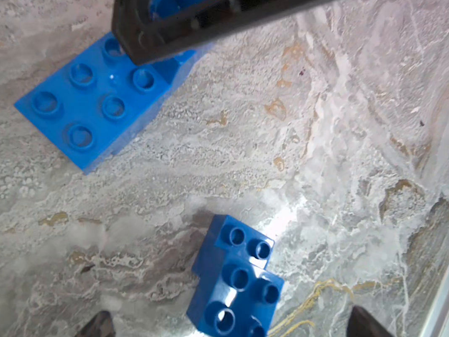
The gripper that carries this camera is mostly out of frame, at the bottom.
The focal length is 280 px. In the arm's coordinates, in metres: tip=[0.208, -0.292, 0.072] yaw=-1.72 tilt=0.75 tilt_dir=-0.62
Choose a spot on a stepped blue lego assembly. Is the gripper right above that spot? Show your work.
Stepped blue lego assembly: pixel (236, 296)
Where the gripper would land: (209, 301)
Gap right in the image ≈ 0.013 m
Gap up in the image ≈ 0.000 m
Image right, in the arm's axes = (cos(yaw), sin(yaw)) = (cos(-1.72), sin(-1.72)) = (-0.149, -0.989)
Image up, in the arm's axes = (-sin(yaw), cos(yaw)) = (0.989, -0.149)
Move = gap right × image right + gap up × image up = 0.013 × (-0.149, -0.989) + 0.000 × (0.989, -0.149) = (-0.002, -0.013) m
Target = tip + move = (0.208, -0.292) + (-0.002, -0.013) = (0.206, -0.305) m
Length of the move = √((-0.002)² + (-0.013)²) = 0.013 m
Lined up (within 0.02 m)? 0.013 < 0.02, so yes
